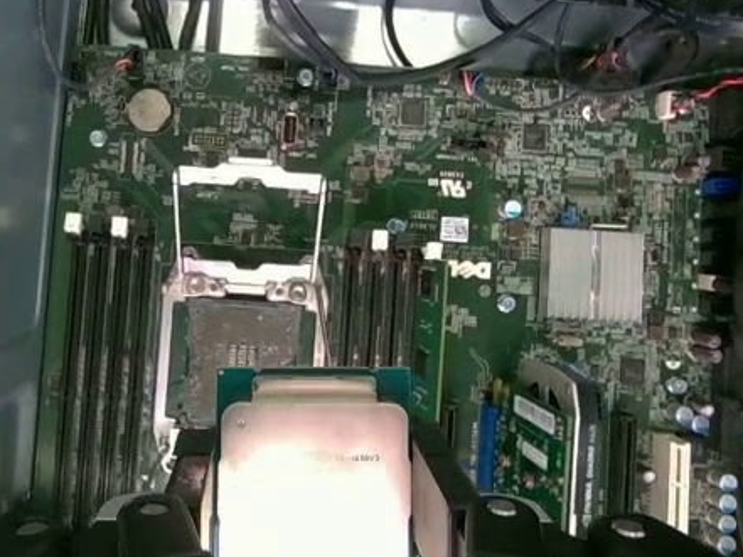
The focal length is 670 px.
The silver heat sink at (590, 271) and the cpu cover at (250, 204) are 6 inches apart.
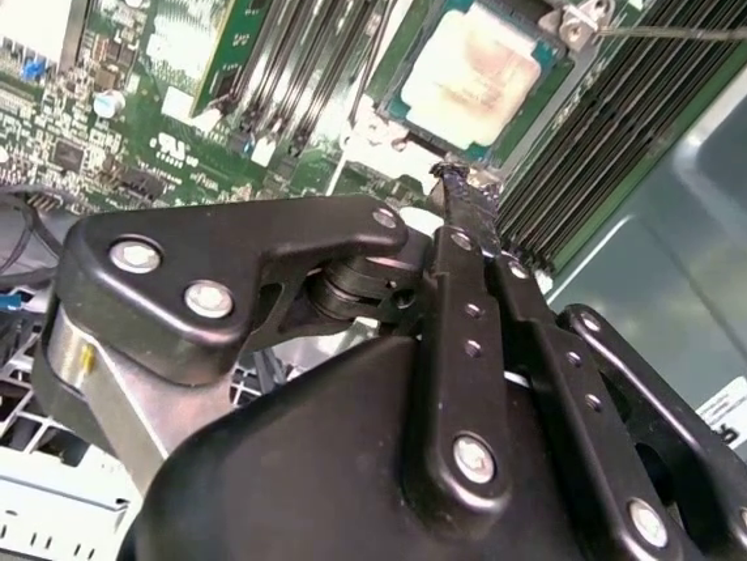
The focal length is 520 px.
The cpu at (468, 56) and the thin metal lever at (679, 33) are 3 inches apart.
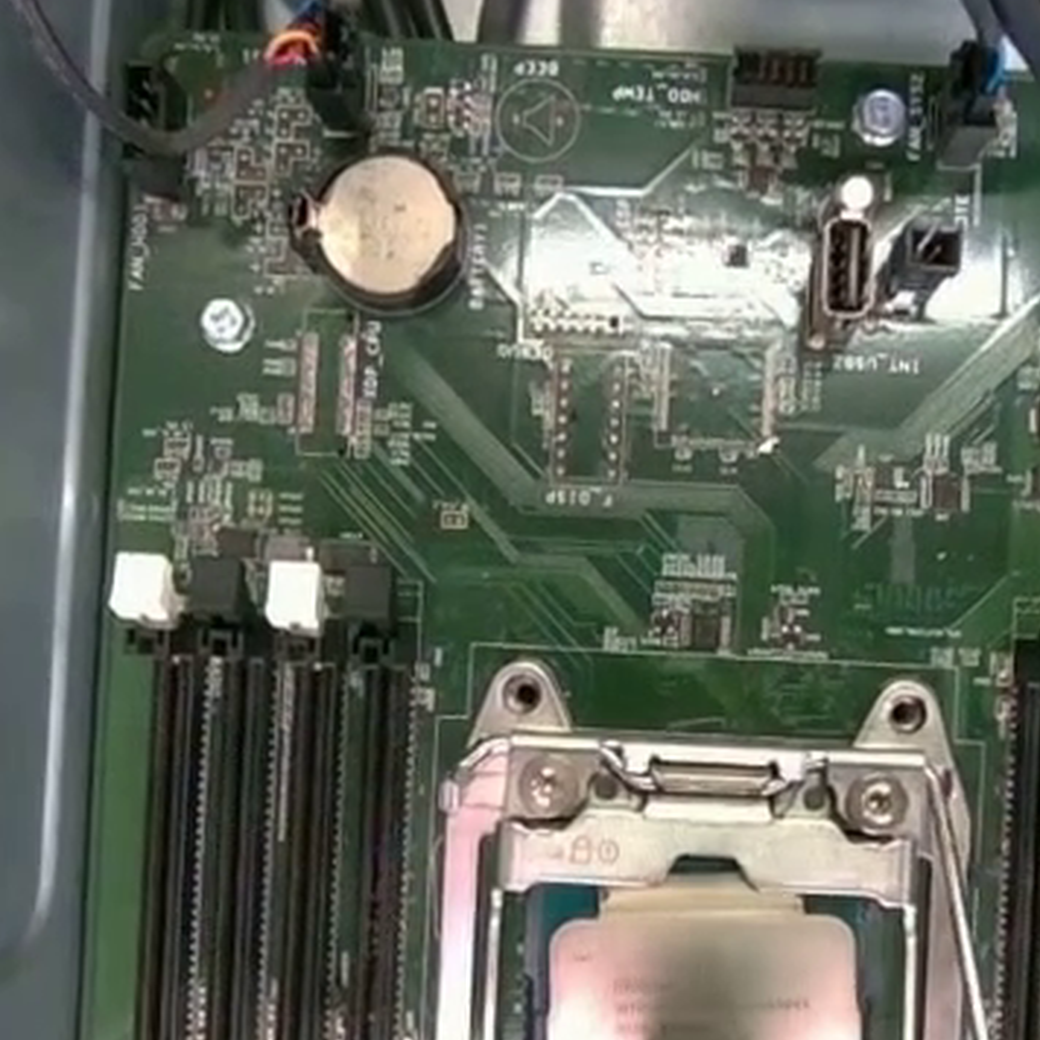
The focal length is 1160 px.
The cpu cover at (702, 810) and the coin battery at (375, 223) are 4 inches apart.
